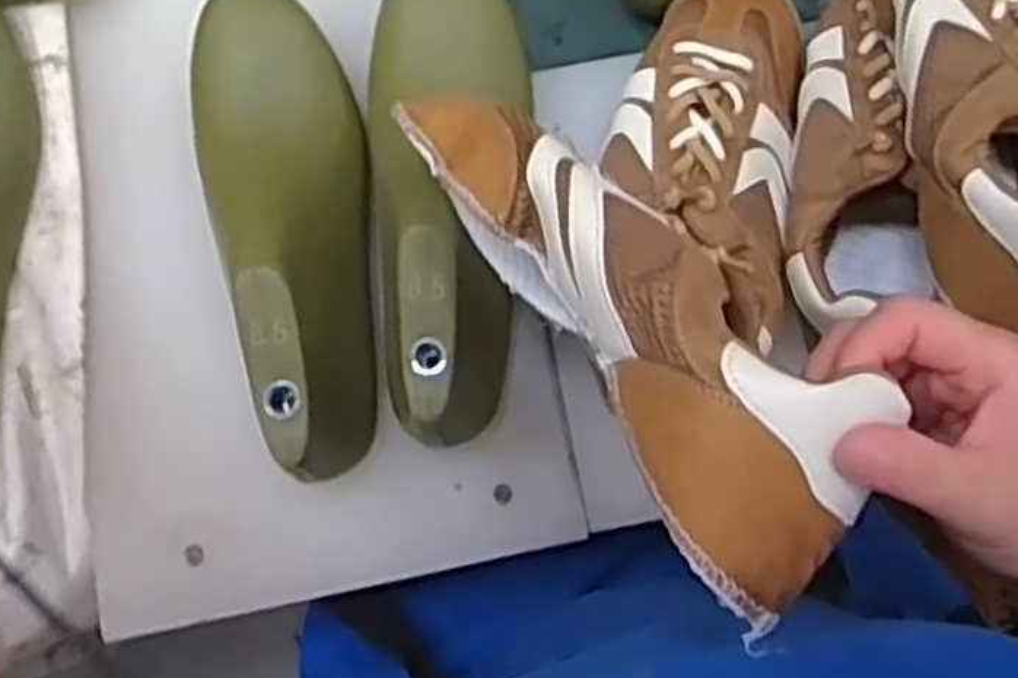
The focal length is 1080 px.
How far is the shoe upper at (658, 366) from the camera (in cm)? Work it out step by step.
Edges: (418, 101), (770, 630)
Physical span ~ 22.1 cm
Apparent span = sqrt((770 - 418)**2 + (630 - 101)**2) = 635 px
Distance from the camera = focal length * physical span / apparent span = 1080 * 22.1 / 635 = 37.6 cm
